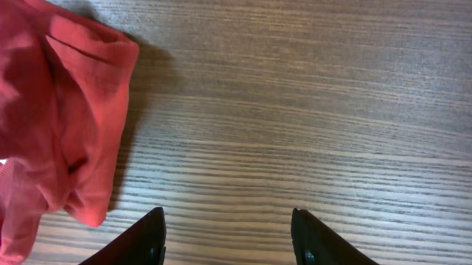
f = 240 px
Query: What side-to-side motion aligns the claw with the red cloth near (68, 57)?
(a) left 4 inches
(b) right 4 inches
Result: (a) left 4 inches
Query: how far do the fingers have to go forward to get to the red cloth near (68, 57)
(a) 3 inches
(b) 1 inch
(c) 6 inches
(d) 12 inches
Result: (a) 3 inches
